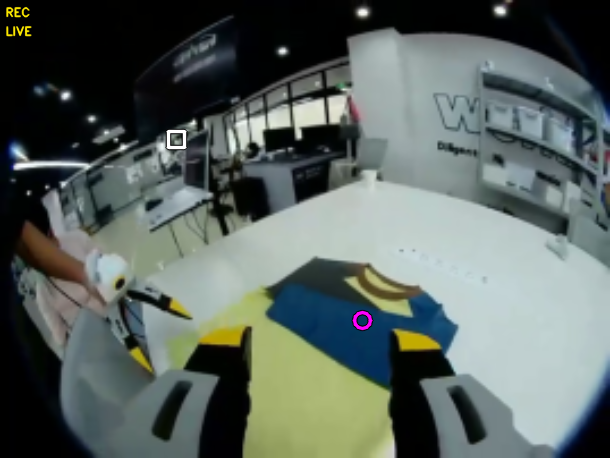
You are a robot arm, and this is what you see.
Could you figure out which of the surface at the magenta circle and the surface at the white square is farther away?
surface at the white square
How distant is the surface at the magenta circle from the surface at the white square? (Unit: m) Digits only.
6.34
